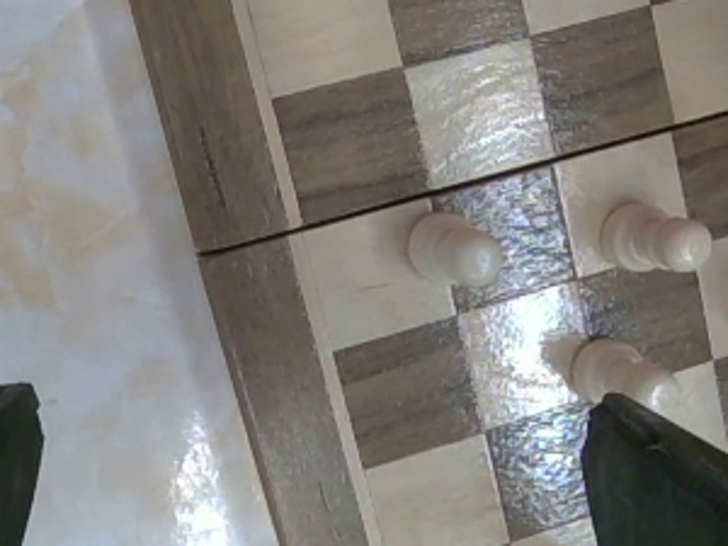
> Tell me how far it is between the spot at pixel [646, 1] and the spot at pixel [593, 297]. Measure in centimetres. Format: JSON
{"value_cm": 7.0}
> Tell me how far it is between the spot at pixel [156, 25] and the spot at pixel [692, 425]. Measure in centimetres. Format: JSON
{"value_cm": 16.1}
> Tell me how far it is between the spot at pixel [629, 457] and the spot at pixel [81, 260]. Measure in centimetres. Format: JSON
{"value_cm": 14.7}
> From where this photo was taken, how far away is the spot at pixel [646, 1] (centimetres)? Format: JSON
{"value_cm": 22.6}
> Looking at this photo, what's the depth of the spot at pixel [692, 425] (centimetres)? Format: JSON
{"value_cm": 24.2}
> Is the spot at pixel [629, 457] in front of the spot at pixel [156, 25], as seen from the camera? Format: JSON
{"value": true}
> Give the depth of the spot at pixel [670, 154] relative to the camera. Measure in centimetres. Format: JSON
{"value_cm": 23.2}
